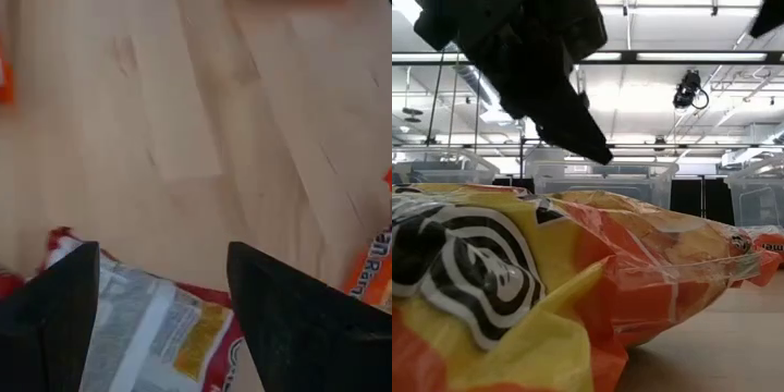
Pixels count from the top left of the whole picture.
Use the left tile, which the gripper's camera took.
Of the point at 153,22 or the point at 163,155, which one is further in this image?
the point at 153,22

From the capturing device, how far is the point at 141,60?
26.3 cm

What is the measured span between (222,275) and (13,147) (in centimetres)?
15.2

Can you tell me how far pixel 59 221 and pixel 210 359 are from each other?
11.1cm

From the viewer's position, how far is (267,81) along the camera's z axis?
281 millimetres

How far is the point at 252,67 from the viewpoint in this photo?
0.933 feet

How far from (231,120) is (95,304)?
19.3cm

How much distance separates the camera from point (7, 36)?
245mm

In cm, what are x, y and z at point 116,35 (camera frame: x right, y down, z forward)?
(-6.2, -12.5, 26.8)

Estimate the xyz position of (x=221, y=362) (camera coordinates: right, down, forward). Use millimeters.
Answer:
(11, 78, 169)

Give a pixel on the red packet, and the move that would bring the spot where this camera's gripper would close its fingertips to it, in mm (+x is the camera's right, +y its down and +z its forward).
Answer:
(157, 328), offset (-9, 40, 49)

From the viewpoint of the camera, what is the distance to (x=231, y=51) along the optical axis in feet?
0.939

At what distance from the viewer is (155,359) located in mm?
153

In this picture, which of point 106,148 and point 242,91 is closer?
point 106,148

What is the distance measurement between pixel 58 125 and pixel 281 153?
0.153 metres

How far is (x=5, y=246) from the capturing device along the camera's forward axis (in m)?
0.184

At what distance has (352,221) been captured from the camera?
24.6cm

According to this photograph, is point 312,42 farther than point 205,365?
Yes
